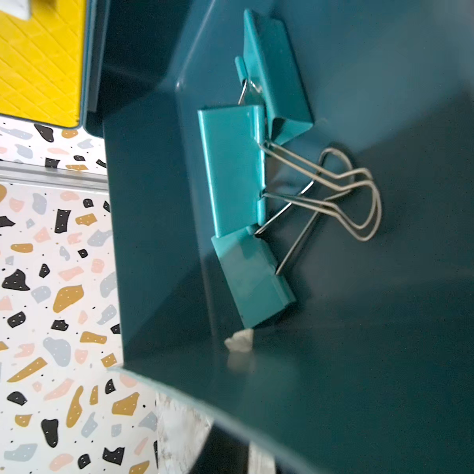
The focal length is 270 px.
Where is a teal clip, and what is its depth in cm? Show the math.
Pixel: (248, 247)
Endpoints: (228, 284), (276, 264)
Apparent size = √((276 - 228)² + (284 - 264)²) = 52 px
Real size ≈ 2.7 cm
Depth = focal length · real size / apparent size = 270 · 2.7 / 52 = 14.0 cm
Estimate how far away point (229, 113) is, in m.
0.093
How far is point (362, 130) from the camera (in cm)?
8.0
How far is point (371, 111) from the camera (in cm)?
7.6
